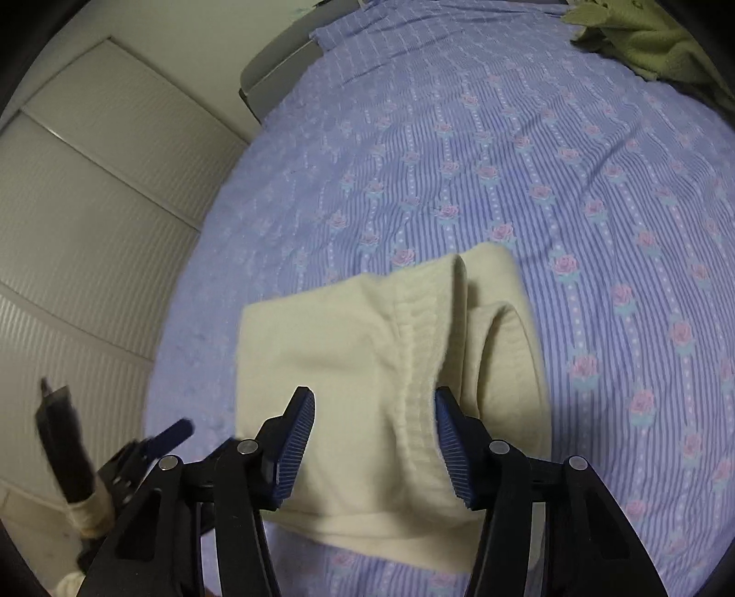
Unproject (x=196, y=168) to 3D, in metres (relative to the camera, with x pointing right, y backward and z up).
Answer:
(-1.169, -1.432, 0.988)

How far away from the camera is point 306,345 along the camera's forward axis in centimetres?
24.4

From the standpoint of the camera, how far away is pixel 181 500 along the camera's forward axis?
0.050 m

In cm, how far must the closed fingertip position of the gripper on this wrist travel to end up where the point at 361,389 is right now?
7.5

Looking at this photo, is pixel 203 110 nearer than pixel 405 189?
No

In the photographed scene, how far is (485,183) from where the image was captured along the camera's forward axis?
26.0cm

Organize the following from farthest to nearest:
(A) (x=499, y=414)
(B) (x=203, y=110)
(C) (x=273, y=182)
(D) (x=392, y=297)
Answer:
(B) (x=203, y=110)
(C) (x=273, y=182)
(D) (x=392, y=297)
(A) (x=499, y=414)

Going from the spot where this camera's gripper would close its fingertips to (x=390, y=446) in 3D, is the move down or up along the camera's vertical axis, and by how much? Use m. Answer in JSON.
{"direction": "down", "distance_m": 0.051}

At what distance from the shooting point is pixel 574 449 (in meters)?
0.140

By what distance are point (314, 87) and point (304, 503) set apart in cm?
122.6

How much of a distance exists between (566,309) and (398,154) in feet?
1.000

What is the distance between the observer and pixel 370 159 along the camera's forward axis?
38.6 centimetres

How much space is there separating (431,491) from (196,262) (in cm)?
87.9

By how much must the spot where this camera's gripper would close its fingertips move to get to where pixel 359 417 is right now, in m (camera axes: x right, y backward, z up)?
(-0.010, -0.067, -0.037)

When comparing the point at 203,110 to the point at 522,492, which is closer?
the point at 522,492

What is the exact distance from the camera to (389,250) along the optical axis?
295mm

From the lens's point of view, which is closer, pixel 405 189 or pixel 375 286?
pixel 375 286

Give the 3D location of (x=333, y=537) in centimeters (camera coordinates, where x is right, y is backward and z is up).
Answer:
(-3.0, -17.5, -17.9)

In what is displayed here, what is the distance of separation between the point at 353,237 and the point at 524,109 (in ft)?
0.983

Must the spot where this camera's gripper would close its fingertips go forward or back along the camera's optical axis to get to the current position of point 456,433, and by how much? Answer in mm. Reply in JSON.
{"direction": "back", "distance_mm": 47}

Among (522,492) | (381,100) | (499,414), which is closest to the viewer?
(522,492)

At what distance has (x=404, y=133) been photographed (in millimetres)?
366

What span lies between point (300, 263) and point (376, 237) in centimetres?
12.3

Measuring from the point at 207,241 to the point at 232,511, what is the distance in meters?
0.905

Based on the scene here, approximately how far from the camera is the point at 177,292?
0.785m

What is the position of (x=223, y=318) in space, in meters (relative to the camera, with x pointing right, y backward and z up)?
(-0.272, -0.470, -0.004)

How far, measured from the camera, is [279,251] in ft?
1.408
